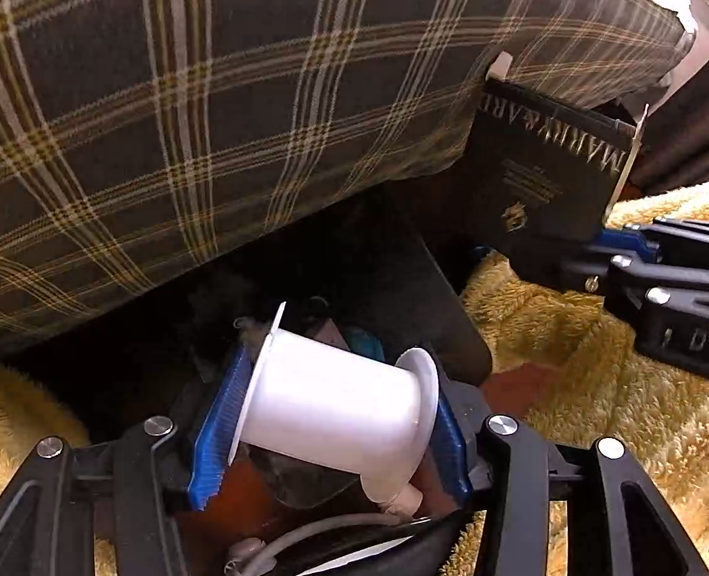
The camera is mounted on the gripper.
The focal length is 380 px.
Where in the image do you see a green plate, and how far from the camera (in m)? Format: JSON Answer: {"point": null, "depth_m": null}
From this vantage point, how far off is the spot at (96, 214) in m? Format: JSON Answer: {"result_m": 0.096}
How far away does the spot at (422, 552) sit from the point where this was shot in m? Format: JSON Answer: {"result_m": 0.243}
